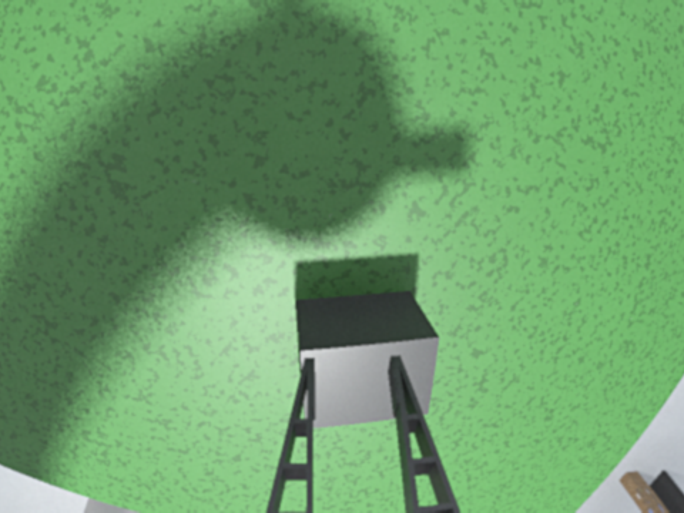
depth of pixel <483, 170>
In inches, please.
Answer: 7.9 in
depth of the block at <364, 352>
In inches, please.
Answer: 7.0 in
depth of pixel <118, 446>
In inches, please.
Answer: 9.3 in
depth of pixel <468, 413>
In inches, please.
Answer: 10.5 in
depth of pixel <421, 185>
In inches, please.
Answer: 7.9 in
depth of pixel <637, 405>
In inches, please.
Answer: 12.1 in
